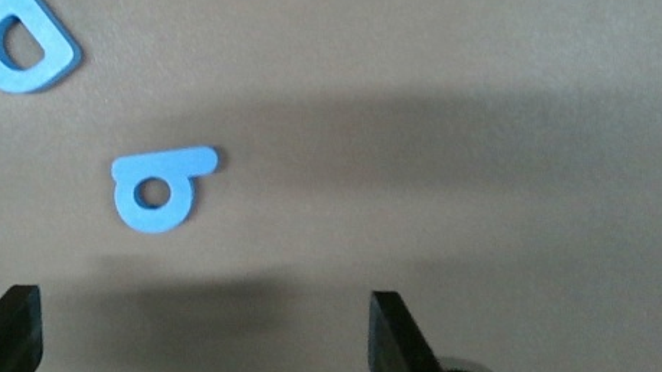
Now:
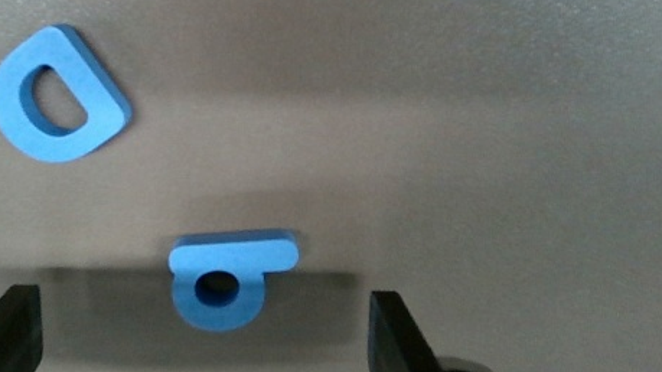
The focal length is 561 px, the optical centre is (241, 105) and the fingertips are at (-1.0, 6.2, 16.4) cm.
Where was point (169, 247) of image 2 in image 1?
[111, 159]
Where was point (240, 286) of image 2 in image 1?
[171, 190]
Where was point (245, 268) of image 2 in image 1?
[175, 174]
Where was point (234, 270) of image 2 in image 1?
[165, 176]
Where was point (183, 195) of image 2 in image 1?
[124, 118]
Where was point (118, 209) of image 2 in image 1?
[71, 132]
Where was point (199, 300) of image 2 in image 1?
[138, 204]
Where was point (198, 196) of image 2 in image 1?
[136, 119]
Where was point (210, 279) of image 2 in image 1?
[146, 186]
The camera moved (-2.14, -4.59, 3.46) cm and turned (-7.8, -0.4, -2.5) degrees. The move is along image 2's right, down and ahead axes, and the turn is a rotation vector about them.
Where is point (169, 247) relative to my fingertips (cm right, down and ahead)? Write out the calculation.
Match in image 1: (111, 159)
Lens distortion: small
Corrected for the turn = (111, 159) rotated by (7.8, 0.4, 2.5) degrees = (115, 77)
Parallax in y = 77 - 247 = -170 px
Pixels from centre = 77 - 105 = -28 px
Depth = (focal length * move down - pixels from centre * move ahead) / parallax = (561 * (-4.59) - (-28) * 3.46) / (-170) = (-2574.99 - (-96.88)) / (-170) = -2478.11 / (-170) = 14.6 cm
Right of the camera = (x - centre x) * depth / focal length = (169 - 241) * 14.6 / 561 = -1.9 cm
Down from the camera = (y - centre y) * depth / focal length = (247 - 105) * 14.6 / 561 = 3.7 cm
From the fingertips = (right, down, depth) - fingertips = (-1.9, 3.7, 14.6) - (-1.0, 6.2, 16.4) = (-0.9, -2.5, -1.8) cm
Between the fingers? no
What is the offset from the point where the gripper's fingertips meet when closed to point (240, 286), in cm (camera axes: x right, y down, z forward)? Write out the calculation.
Match in image 1: (171, 190)
Lens distortion: small
Corrected for the turn = (171, 190) rotated by (7.8, 0.4, 2.5) degrees = (174, 110)
Parallax in y = 110 - 286 = -176 px
Pixels from centre = 110 - 105 = 5 px
Depth = (focal length * move down - pixels from centre * move ahead) / parallax = (561 * (-4.59) - 5 * 3.46) / (-176) = (-2574.99 - 17.3) / (-176) = -2592.29 / (-176) = 14.7 cm
Right of the camera = (x - centre x) * depth / focal length = (240 - 241) * 14.7 / 561 = 0.0 cm
Down from the camera = (y - centre y) * depth / focal length = (286 - 105) * 14.7 / 561 = 4.7 cm
From the fingertips = (right, down, depth) - fingertips = (0.0, 4.7, 14.7) - (-1.0, 6.2, 16.4) = (1.0, -1.5, -1.7) cm
Between the fingers? maybe
